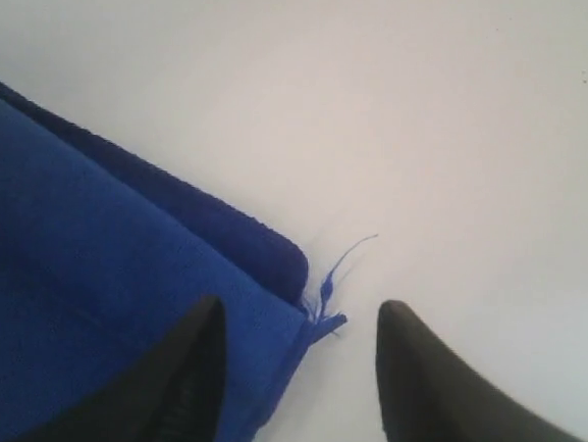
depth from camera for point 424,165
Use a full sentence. From the lens, point 424,165 is about 25.3 centimeters away.
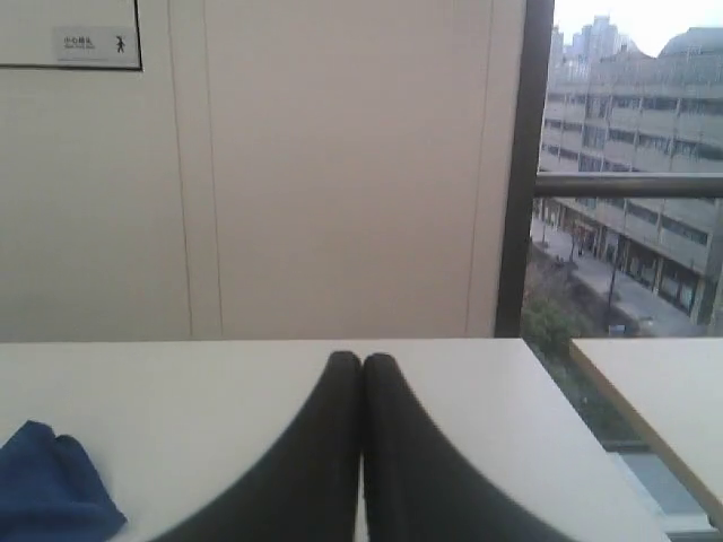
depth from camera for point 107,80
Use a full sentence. From the lens, point 107,80 is about 78.5 centimeters away.
